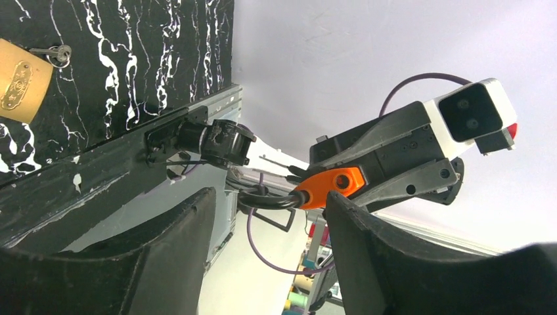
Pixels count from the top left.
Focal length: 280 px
Q1. Estimate how far from the lens pixel <71, 86> is.
A1. approx. 13.1 inches

Q2. Straight-line distance, pixel <71, 86> to pixel <305, 45>?
A2. approx. 20.3 inches

Q3. the depth at pixel <96, 212>?
A3. approx. 16.4 inches

Q4. In this picture, how far from the camera is pixel <305, 45>?
A4. approx. 27.2 inches

Q5. Give the depth of pixel <409, 59> relative to the camera.
A5. approx. 24.8 inches

Q6. Estimate how far from the lens pixel <536, 29> is.
A6. approx. 21.1 inches

